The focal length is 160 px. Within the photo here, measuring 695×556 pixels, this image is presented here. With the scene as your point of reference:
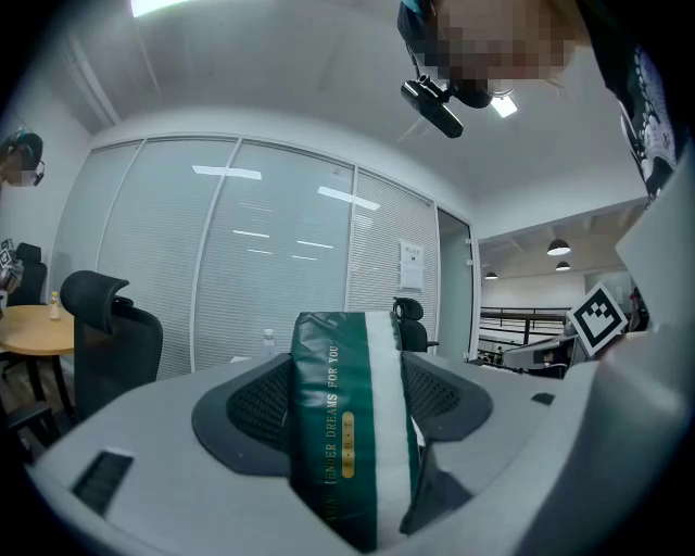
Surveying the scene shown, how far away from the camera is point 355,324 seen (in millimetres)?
100

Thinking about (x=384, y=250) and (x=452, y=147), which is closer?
(x=384, y=250)

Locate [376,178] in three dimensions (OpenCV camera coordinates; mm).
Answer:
(318, -1002, 1518)

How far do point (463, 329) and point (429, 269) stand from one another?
47.09 inches

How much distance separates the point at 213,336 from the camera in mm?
888

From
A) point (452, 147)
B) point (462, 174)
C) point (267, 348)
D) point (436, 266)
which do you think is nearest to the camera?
point (267, 348)

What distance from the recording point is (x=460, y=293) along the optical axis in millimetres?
2094

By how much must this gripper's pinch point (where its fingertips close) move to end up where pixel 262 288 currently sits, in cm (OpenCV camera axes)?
(-57.3, 2.9, 93.5)

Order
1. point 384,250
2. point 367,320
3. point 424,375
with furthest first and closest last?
point 384,250 > point 367,320 > point 424,375

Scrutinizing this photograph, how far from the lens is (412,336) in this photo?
1001 millimetres

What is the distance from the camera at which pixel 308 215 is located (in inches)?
47.92

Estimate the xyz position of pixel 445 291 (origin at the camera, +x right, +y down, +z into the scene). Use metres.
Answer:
(1.487, 0.228, 2.194)

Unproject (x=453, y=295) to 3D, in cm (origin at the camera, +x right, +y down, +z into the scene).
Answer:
(158.4, 29.0, 213.6)

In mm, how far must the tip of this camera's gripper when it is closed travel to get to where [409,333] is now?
1080

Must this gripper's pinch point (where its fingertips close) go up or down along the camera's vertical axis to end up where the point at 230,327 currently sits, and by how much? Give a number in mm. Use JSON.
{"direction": "down", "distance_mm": 290}

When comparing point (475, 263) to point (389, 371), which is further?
point (475, 263)

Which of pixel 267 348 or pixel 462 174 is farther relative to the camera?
pixel 462 174

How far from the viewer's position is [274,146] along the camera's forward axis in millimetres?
1158

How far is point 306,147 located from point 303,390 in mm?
1727

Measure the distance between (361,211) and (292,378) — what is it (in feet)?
4.84

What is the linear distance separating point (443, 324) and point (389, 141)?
2586 millimetres

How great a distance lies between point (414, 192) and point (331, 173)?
985 mm

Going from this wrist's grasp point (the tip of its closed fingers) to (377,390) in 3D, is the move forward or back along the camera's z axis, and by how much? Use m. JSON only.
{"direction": "back", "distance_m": 0.034}

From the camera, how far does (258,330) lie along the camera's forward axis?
100.6 cm

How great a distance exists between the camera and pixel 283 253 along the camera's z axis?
1122 mm

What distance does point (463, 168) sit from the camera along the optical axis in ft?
7.50

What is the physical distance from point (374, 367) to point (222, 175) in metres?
1.58
